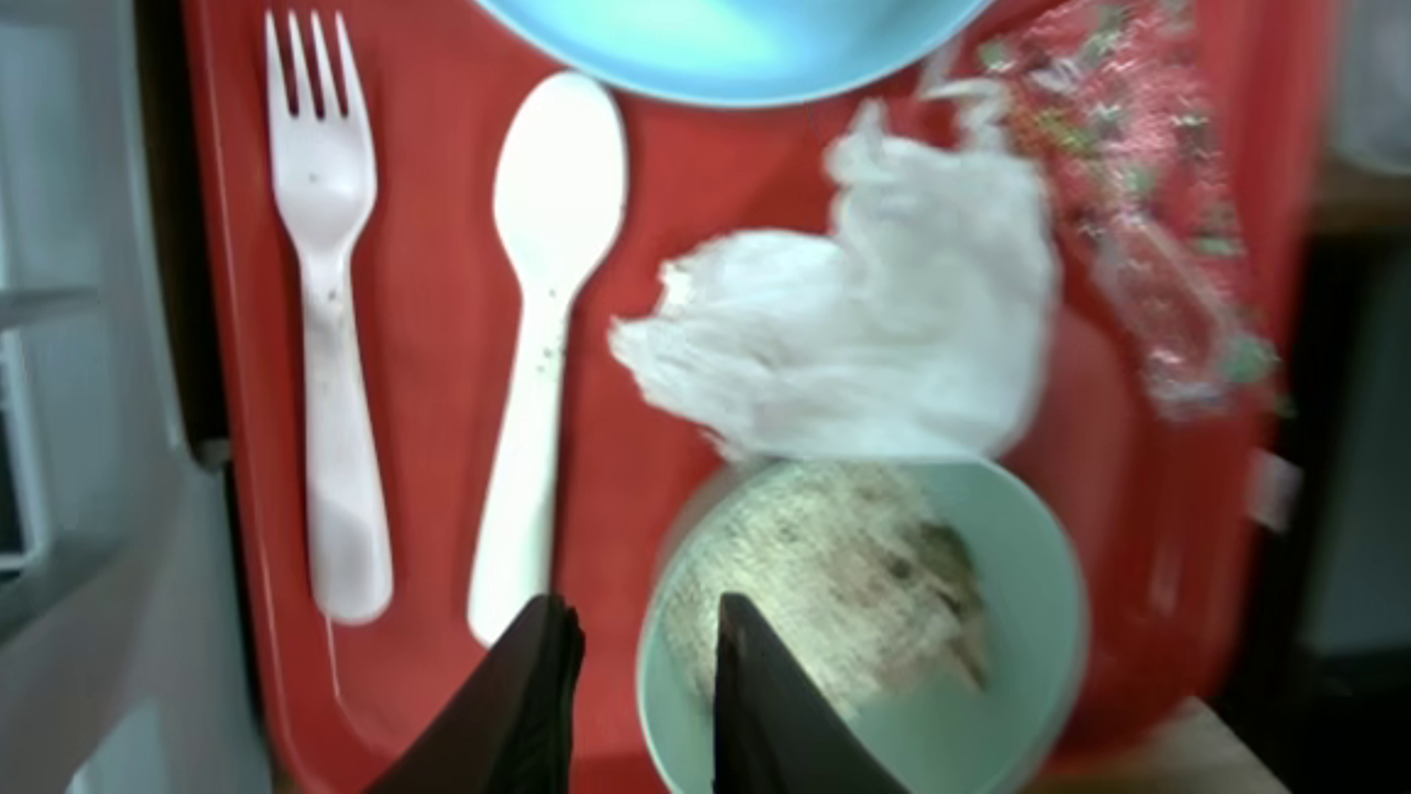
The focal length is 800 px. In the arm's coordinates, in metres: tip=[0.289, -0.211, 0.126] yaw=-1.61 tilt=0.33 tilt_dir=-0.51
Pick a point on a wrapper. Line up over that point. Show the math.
Wrapper: at (1137, 182)
Spot straight below the gripper: (573, 398)
Offset right in the image: about 0.167 m
Offset up in the image: about 0.063 m
Image right, in the arm's axes = (cos(yaw), sin(yaw)) = (cos(-1.61), sin(-1.61)) = (-0.039, -0.999)
Image up, in the arm's axes = (-sin(yaw), cos(yaw)) = (0.999, -0.039)
Move = offset right * image right + offset up * image up = 0.167 * (-0.039, -0.999) + 0.063 * (0.999, -0.039) = (0.056, -0.169) m
Target = tip + move = (0.289, -0.211) + (0.056, -0.169) = (0.345, -0.380) m
Length of the move = sqrt(0.056^2 + (-0.169)^2) = 0.178 m
Lined up before the move (within 0.02 m)? 0.178 >= 0.02, so no
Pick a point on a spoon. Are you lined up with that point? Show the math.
Spoon: at (537, 332)
Spot straight below the gripper: (573, 398)
Offset right in the image: about -0.010 m
Offset up in the image: about 0.020 m
Image right, in the arm's axes = (cos(yaw), sin(yaw)) = (cos(-1.61), sin(-1.61)) = (-0.039, -0.999)
Image up, in the arm's axes = (-sin(yaw), cos(yaw)) = (0.999, -0.039)
Move = offset right * image right + offset up * image up = -0.010 * (-0.039, -0.999) + 0.020 * (0.999, -0.039) = (0.020, 0.009) m
Target = tip + move = (0.289, -0.211) + (0.020, 0.009) = (0.309, -0.202) m
Length of the move = sqrt(0.020^2 + 0.009^2) = 0.022 m
Lined up (within 0.02 m)? 0.022 >= 0.02, so no
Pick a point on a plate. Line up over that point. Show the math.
Plate: at (718, 11)
Spot straight below the gripper: (573, 398)
Offset right in the image: about 0.038 m
Offset up in the image: about 0.103 m
Image right, in the arm's axes = (cos(yaw), sin(yaw)) = (cos(-1.61), sin(-1.61)) = (-0.039, -0.999)
Image up, in the arm's axes = (-sin(yaw), cos(yaw)) = (0.999, -0.039)
Move = offset right * image right + offset up * image up = 0.038 * (-0.039, -0.999) + 0.103 * (0.999, -0.039) = (0.101, -0.042) m
Target = tip + move = (0.289, -0.211) + (0.101, -0.042) = (0.390, -0.253) m
Length of the move = sqrt(0.101^2 + (-0.042)^2) = 0.109 m
Lined up before the move (within 0.02 m)? 0.109 >= 0.02, so no
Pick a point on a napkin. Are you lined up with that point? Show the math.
Napkin: at (868, 302)
Spot straight below the gripper: (573, 398)
Offset right in the image: about 0.071 m
Offset up in the image: about 0.030 m
Image right, in the arm's axes = (cos(yaw), sin(yaw)) = (cos(-1.61), sin(-1.61)) = (-0.039, -0.999)
Image up, in the arm's axes = (-sin(yaw), cos(yaw)) = (0.999, -0.039)
Move = offset right * image right + offset up * image up = 0.071 * (-0.039, -0.999) + 0.030 * (0.999, -0.039) = (0.027, -0.072) m
Target = tip + move = (0.289, -0.211) + (0.027, -0.072) = (0.316, -0.283) m
Length of the move = sqrt(0.027^2 + (-0.072)^2) = 0.077 m
Lined up (within 0.02 m)? 0.077 >= 0.02, so no
